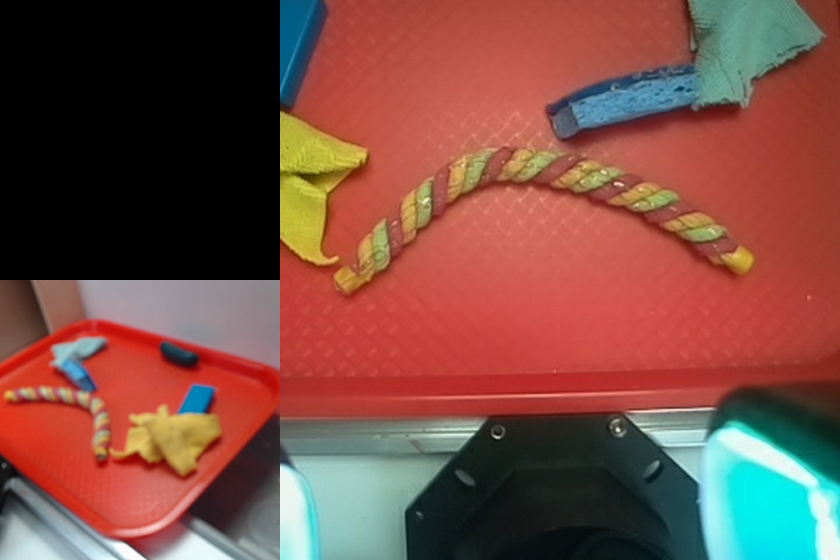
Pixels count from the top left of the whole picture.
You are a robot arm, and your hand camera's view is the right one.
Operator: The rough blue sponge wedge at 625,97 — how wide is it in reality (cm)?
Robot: 2.1 centimeters
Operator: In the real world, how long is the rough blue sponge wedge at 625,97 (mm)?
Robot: 75 millimeters
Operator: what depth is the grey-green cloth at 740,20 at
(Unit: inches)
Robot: 10.7 inches
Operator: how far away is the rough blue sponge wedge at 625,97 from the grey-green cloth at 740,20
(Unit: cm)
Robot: 7.8 centimeters
